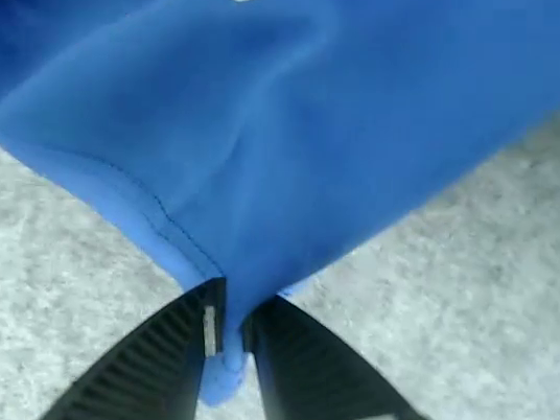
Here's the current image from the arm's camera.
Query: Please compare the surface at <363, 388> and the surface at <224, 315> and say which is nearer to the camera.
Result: surface at <363, 388>
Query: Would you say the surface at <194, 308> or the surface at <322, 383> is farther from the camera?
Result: surface at <194, 308>
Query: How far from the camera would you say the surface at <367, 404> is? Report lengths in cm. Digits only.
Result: 8.7
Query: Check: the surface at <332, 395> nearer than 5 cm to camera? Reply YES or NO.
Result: NO
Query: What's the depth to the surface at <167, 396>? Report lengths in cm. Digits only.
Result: 8.9
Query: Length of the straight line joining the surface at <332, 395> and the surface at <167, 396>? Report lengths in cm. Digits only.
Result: 3.1
